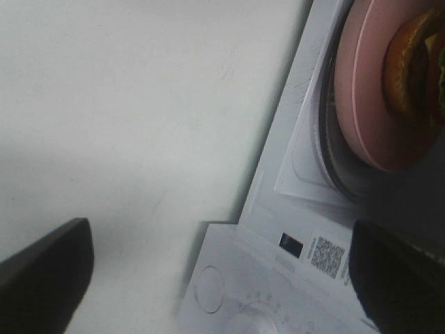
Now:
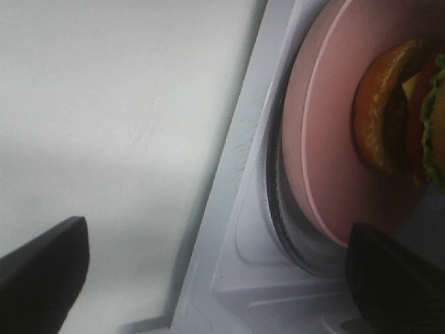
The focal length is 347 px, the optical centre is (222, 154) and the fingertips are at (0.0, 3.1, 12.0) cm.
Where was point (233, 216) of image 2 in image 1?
[292, 139]
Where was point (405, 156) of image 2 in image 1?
[424, 100]
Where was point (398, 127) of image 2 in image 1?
[420, 75]
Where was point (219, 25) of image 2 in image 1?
out of view
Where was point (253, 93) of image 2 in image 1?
[310, 45]
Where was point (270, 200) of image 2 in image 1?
[320, 131]
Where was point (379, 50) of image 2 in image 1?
[406, 17]
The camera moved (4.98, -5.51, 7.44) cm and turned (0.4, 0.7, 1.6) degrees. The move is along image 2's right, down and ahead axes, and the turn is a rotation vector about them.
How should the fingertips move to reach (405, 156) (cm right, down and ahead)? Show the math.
In image 1: (424, 100)
Lens distortion: small
With the camera's turn undone = (424, 100) rotated by (-0.4, -0.7, -1.6) degrees = (417, 97)
Disparity in y = 97 - 156 = -59 px
Pixels from centre = 97 - 154 = -57 px
Depth = (focal length × move down - pixels from centre × move ahead) / disparity = (347 × (-5.51) - (-57) × 7.44) / (-59) = (-1911.97 - (-424.08)) / (-59) = -1487.89 / (-59) = 25.2 cm
Right of the camera = (x - centre x) × depth / focal length = (405 - 222) × 25.2 / 347 = 13.3 cm
Down from the camera = (y - centre y) × depth / focal length = (156 - 154) × 25.2 / 347 = 0.1 cm
Offset = (right, down, depth) - fingertips = (13.3, 0.1, 25.2) - (0.0, 3.1, 12.0) = (13.3, -3.0, 13.2) cm
Is that point where the fingertips would close? no
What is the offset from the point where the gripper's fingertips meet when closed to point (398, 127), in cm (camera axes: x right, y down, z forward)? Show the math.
In image 1: (420, 75)
Lens distortion: small
With the camera's turn undone = (420, 75) rotated by (-0.4, -0.7, -1.6) degrees = (412, 73)
Disparity in y = 73 - 127 = -54 px
Pixels from centre = 73 - 154 = -81 px
Depth = (focal length × move down - pixels from centre × move ahead) / disparity = (347 × (-5.51) - (-81) × 7.44) / (-54) = (-1911.97 - (-602.64)) / (-54) = -1309.33 / (-54) = 24.2 cm
Right of the camera ≈ 12.1 cm
Down from the camera ≈ -1.8 cm
Offset = (right, down, depth) - fingertips = (12.1, -1.8, 24.2) - (0.0, 3.1, 12.0) = (12.1, -4.9, 12.2) cm
Is that point where the fingertips would close? no
